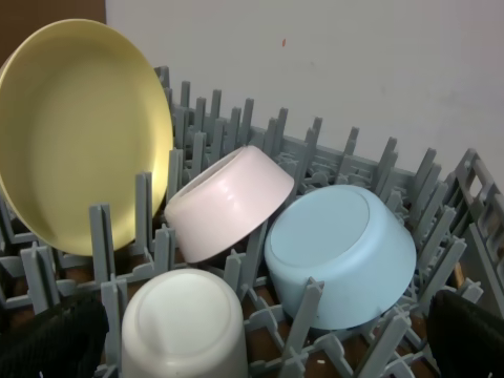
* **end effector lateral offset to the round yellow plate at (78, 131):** left by 14.8 centimetres
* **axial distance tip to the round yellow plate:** 19.6 centimetres
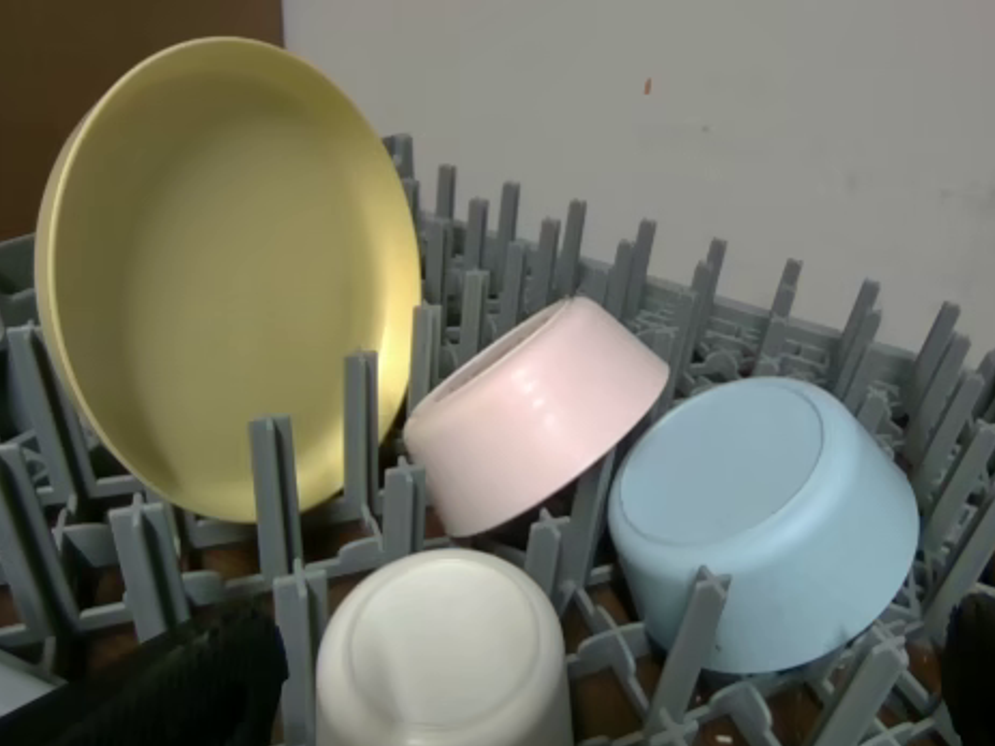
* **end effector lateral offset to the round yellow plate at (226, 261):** left by 14.8 centimetres
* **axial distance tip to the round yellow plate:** 19.7 centimetres
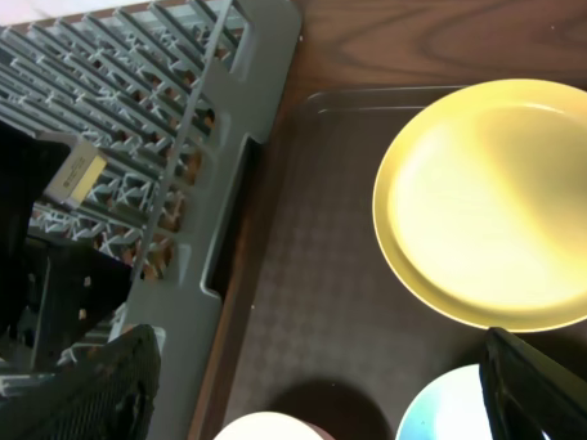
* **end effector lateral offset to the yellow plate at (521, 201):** right by 14.8 centimetres
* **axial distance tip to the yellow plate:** 20.4 centimetres
